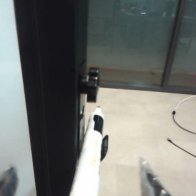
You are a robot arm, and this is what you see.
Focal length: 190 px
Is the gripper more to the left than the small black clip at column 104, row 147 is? Yep.
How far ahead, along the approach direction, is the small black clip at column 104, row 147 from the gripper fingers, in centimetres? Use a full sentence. The approach depth from the fingertips to the small black clip at column 104, row 147 is about 3.5 cm.
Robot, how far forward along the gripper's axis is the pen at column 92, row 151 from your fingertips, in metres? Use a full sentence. The fingertips would draw even with the pen at column 92, row 151 after a forward move of 0.026 m.
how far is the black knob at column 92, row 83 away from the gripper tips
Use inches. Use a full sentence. The gap from the gripper tips to the black knob at column 92, row 83 is around 1.9 in.
